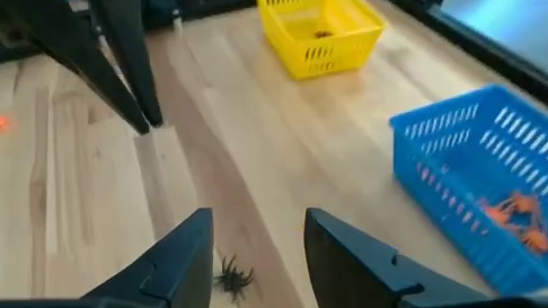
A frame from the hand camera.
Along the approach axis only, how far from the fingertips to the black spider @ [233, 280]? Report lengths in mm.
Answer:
That'd be 125 mm.
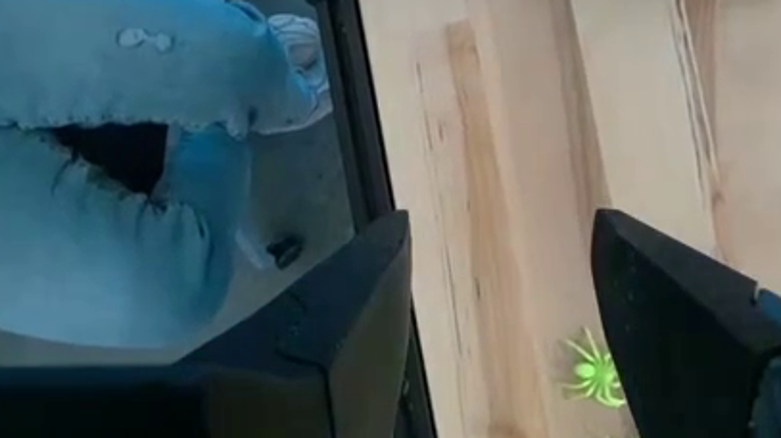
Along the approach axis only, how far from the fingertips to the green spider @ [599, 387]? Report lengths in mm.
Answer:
That'd be 110 mm.
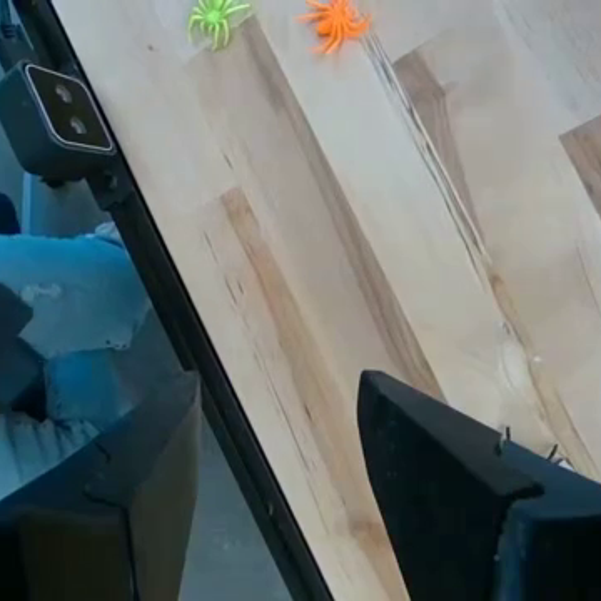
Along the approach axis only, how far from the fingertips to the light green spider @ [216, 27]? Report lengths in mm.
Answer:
That'd be 204 mm.
